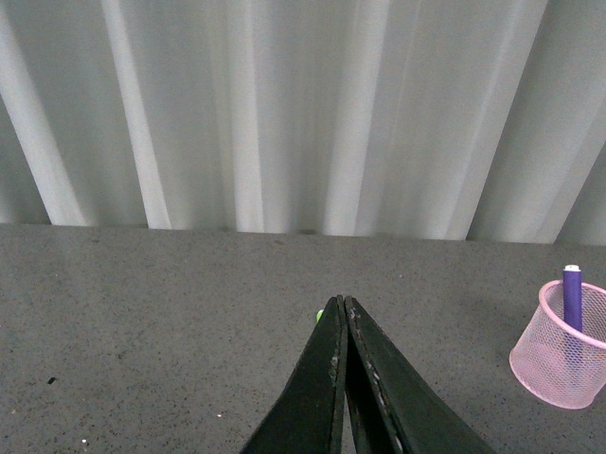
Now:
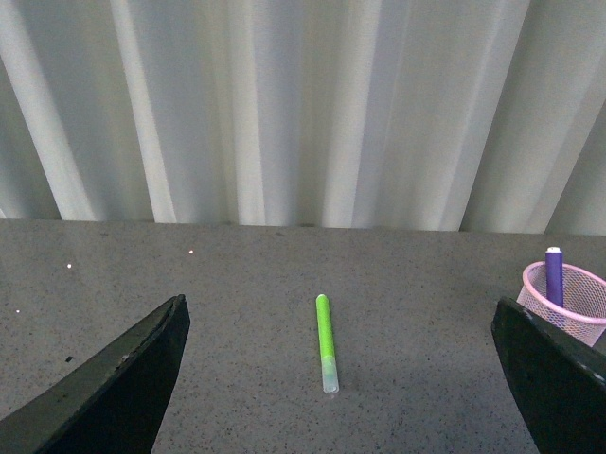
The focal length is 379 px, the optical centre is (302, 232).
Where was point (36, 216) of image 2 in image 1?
[24, 220]
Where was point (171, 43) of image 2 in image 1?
[166, 40]
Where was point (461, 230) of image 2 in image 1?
[468, 239]
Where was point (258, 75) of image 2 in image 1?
[257, 75]
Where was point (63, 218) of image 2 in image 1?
[52, 223]
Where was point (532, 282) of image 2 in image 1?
[549, 302]
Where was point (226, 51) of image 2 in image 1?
[224, 50]
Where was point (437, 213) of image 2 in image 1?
[444, 221]
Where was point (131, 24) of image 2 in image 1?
[122, 20]
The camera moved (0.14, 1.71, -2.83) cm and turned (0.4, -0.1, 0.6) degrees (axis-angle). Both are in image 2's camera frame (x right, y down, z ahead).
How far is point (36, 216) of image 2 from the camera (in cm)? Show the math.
Same point in image 1: (24, 220)
Lens distortion: small
With the camera's turn undone = (24, 220) rotated by (-0.4, 0.1, -0.6) degrees = (25, 226)
Shift in x = 25 - 36 = -11 px
Pixels from centre = 25 - 302 = -277 px
Depth = (focal length * move right - pixels from centre * move ahead) / shift = (379 * 0.14 - (-277) * (-2.83)) / (-11) = (53.06 - 783.91) / (-11) = -730.85 / (-11) = 66.4 cm
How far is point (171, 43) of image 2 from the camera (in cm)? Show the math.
Same point in image 1: (166, 40)
Lens distortion: small
With the camera's turn undone = (166, 40) rotated by (-0.4, 0.1, -0.6) degrees = (165, 45)
Shift in x = 165 - 171 = -6 px, too small to triangulate
Depth by eye ~ 50.7 cm
